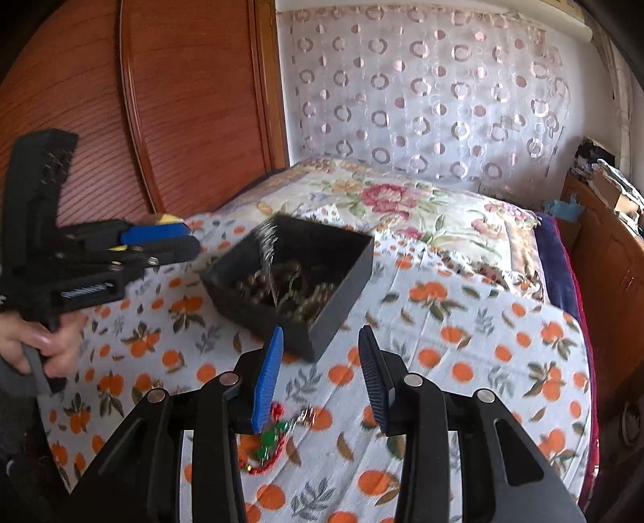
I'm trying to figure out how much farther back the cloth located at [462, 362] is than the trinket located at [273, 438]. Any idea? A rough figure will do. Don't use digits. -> three centimetres
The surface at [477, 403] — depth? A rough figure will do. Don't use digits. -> six centimetres
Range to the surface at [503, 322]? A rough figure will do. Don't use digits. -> twenty-one centimetres
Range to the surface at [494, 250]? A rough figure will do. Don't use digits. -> seventy-three centimetres
